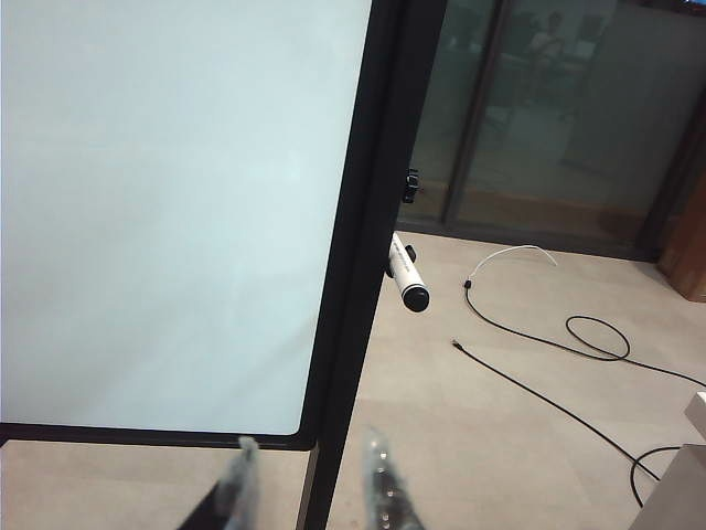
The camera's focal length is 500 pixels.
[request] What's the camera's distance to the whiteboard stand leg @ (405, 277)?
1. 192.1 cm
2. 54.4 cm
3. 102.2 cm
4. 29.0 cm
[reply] 4
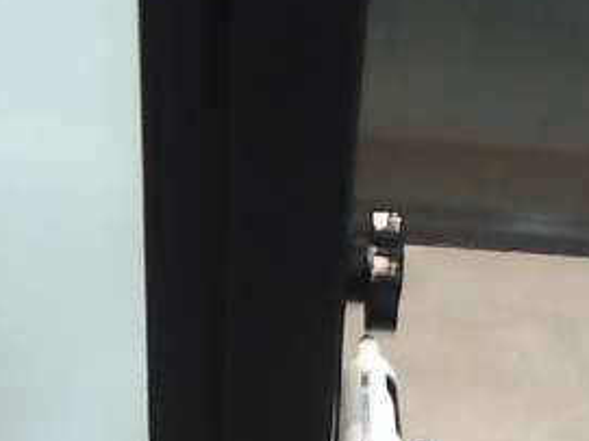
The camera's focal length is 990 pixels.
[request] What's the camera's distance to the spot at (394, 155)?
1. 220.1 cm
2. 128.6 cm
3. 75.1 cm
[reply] 1
